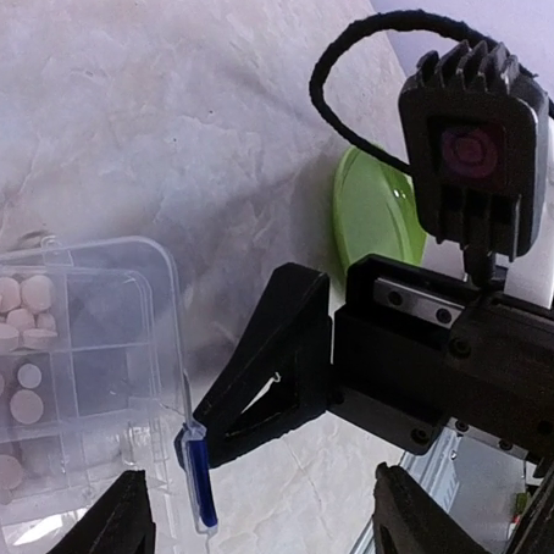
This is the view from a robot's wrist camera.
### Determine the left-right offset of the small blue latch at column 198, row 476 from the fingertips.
0.018 meters left

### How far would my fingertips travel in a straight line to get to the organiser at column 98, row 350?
about 0.078 meters

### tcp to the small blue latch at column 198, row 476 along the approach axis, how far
about 0.015 meters

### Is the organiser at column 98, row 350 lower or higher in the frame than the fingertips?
higher

